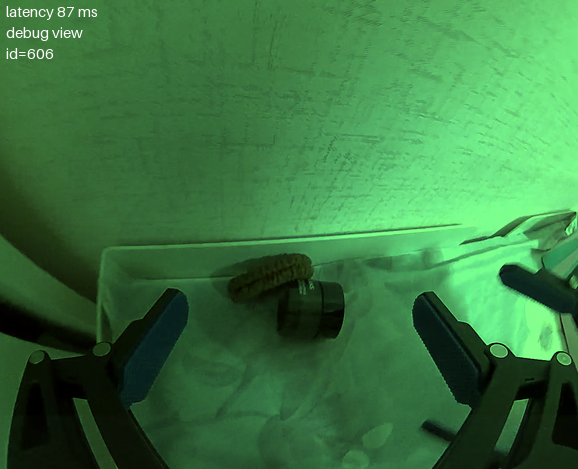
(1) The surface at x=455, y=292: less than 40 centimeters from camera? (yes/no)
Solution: yes
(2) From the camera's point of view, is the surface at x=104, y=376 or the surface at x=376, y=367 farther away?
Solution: the surface at x=376, y=367
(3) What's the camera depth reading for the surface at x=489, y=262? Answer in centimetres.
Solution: 20.4 centimeters
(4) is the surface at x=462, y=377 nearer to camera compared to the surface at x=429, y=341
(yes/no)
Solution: yes
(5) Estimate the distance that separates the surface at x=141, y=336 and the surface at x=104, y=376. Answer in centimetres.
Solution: 2.1 centimeters
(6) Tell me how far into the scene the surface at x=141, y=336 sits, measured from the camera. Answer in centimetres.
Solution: 7.5 centimeters
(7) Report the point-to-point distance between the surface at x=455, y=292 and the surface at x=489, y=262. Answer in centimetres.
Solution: 6.4 centimeters
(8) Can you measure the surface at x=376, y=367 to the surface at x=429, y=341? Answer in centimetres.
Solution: 7.0 centimeters
